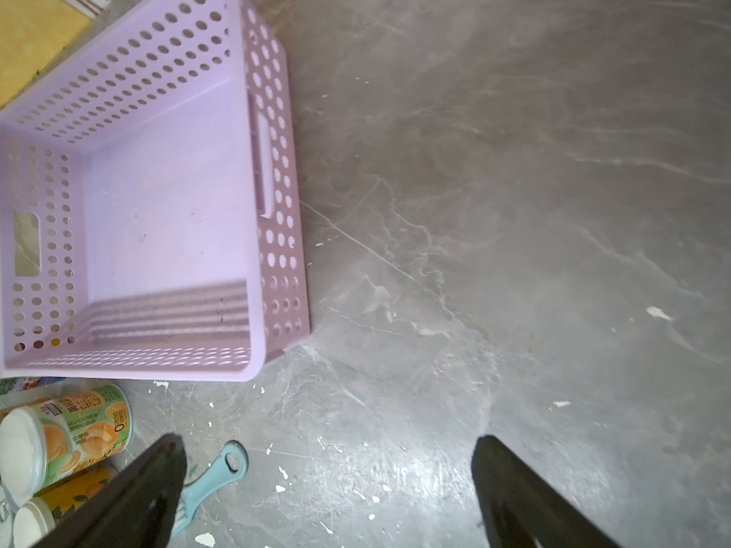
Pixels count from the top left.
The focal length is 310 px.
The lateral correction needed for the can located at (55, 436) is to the left.
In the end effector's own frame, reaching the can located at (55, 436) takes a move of 25.3 cm to the left, 16.9 cm down and 13.2 cm forward.
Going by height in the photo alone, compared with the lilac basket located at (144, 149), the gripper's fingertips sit lower.
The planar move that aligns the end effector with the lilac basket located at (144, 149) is 20.5 cm to the left and 5.1 cm up.
